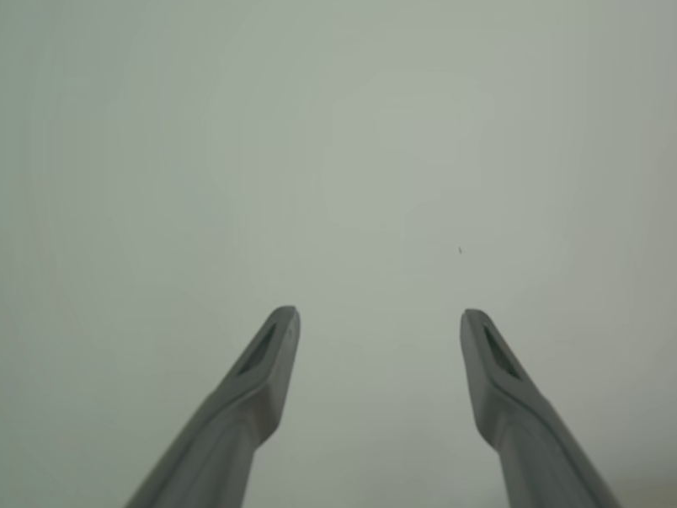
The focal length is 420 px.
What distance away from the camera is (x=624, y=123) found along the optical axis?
486 millimetres

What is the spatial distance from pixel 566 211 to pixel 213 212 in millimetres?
486

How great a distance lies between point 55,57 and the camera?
65.1 cm

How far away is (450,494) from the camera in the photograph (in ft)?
1.881

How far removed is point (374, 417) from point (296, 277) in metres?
0.237

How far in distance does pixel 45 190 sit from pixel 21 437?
0.433 meters

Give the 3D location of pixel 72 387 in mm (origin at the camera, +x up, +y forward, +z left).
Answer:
(-221, 695, 439)

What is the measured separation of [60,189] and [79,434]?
40.3 centimetres

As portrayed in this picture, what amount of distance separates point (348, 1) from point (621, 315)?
544 millimetres

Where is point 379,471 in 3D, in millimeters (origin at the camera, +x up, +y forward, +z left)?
(-333, 595, -58)

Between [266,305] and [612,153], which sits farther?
[266,305]

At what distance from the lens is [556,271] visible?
518 millimetres

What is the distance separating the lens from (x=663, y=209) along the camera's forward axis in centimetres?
48.1

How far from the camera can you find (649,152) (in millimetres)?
481

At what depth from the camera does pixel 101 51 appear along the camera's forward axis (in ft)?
2.079

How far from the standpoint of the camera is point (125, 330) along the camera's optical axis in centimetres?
66.5

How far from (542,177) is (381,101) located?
232mm

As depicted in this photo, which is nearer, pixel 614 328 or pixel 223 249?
pixel 614 328

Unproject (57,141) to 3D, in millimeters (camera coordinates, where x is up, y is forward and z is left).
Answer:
(165, 664, 419)

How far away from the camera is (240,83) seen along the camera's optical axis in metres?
0.594

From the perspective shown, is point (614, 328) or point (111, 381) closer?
point (614, 328)
